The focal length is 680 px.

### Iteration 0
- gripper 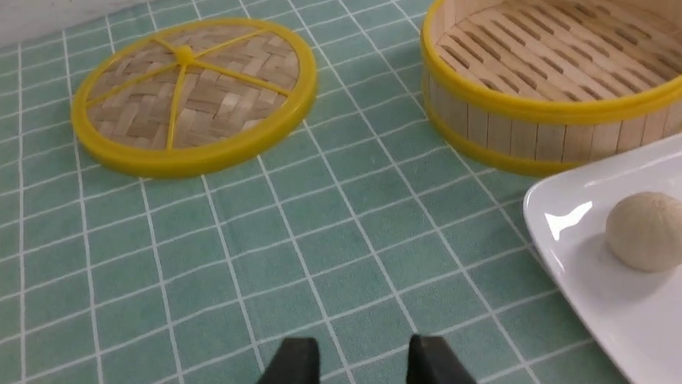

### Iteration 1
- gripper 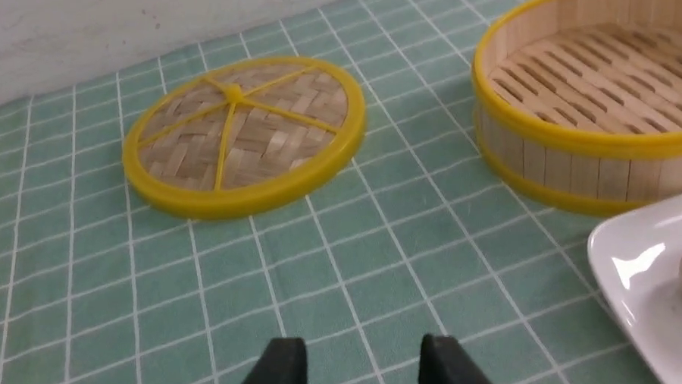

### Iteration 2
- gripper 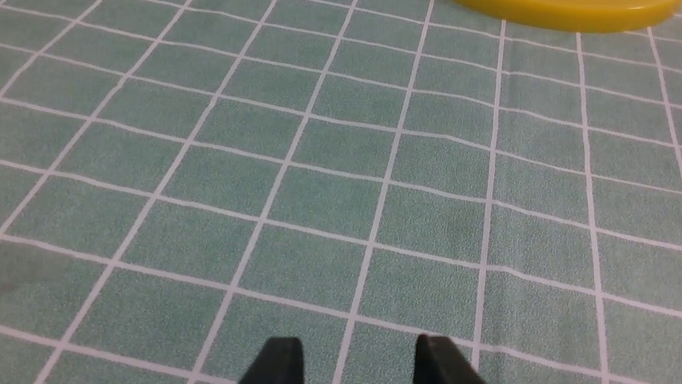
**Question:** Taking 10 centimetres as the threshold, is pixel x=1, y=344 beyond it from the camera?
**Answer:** Yes.

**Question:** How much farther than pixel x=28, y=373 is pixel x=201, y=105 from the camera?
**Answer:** It's 12.2 centimetres deeper.

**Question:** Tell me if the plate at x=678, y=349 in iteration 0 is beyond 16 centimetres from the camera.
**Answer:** Yes.

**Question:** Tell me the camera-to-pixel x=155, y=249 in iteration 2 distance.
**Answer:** It's 27.9 centimetres away.

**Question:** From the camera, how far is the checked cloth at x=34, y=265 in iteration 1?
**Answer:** Approximately 55.6 centimetres.

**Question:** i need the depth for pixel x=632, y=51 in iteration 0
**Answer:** It's about 56.3 centimetres away.

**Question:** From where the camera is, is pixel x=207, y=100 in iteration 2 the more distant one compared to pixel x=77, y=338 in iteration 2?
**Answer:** Yes.

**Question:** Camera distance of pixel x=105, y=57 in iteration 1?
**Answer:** It's 77.9 centimetres away.

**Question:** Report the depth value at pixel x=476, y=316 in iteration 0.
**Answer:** The depth is 43.9 centimetres.

